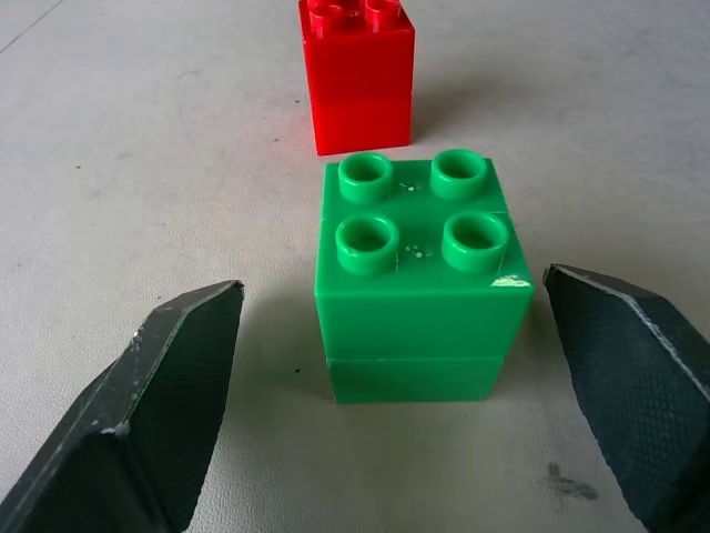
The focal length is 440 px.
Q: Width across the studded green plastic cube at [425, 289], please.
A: 3.3 cm, roughly.
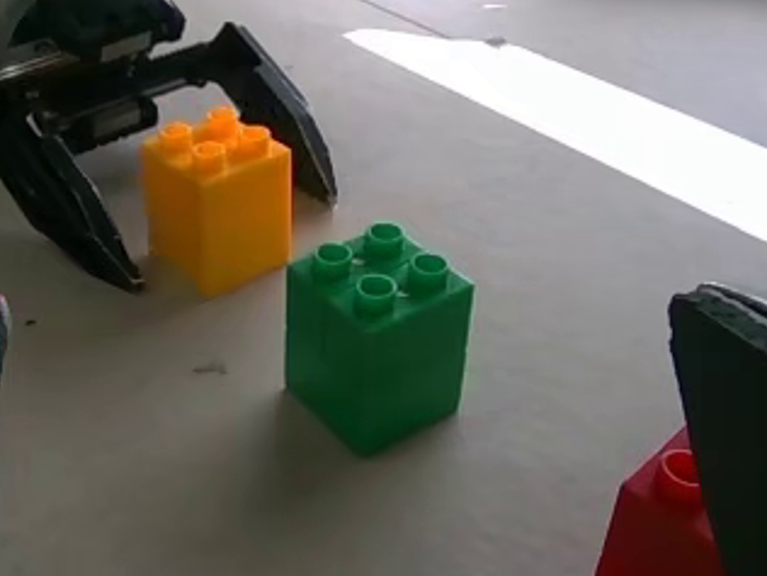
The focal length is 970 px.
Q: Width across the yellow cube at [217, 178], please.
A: 4.2 cm, roughly.
